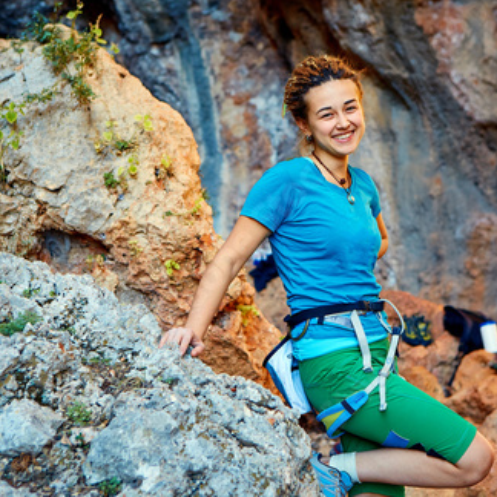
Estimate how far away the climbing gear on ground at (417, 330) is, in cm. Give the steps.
Edges: (416, 314), (416, 346)
True span: about 27.5 cm
Span in the image = 346 - 314 = 32 px
Focal length: about 650 px
Distance = focal length * true span / span in the image = 650 * 27.5 / 32 = 558.6 cm
